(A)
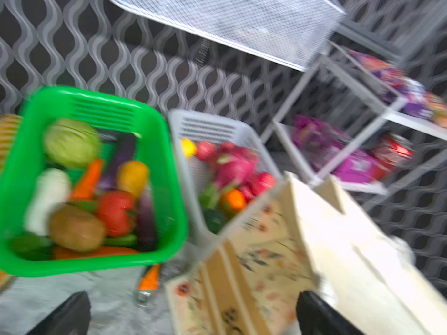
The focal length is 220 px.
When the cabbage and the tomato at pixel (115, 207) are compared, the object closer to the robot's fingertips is the tomato.
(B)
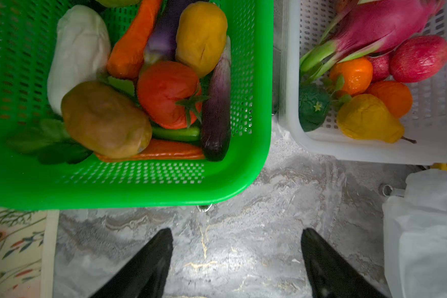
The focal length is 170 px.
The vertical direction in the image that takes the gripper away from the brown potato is down.
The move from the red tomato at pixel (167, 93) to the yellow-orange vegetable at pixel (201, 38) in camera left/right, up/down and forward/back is 1.2 in right, 2.5 in up and 0.8 in forward.
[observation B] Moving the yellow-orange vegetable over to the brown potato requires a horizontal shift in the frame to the left.
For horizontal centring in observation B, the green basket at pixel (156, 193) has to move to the right.
